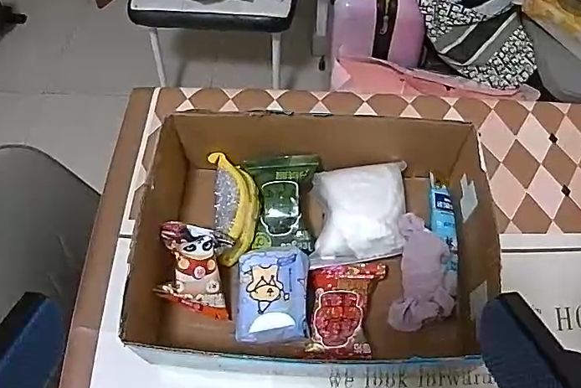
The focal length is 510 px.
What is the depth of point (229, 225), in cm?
54.5
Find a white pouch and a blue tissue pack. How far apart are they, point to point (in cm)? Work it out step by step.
White pouch: pixel (360, 202), depth ≈ 53.4 cm
Blue tissue pack: pixel (270, 294), depth ≈ 49.9 cm
Offset in the image plane ≈ 13.0 cm
Depth offset = 53.4 − 49.9 = 3.5 cm
Total distance = √(offset in the image plane² + depth offset²) = √(13.0² + 3.5²) = 13.5 cm
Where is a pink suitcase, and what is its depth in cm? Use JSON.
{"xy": [375, 5], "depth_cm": 115.6}
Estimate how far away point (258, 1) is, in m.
1.244
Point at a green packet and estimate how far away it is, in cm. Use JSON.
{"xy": [280, 198], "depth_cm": 55.0}
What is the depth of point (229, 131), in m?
0.566
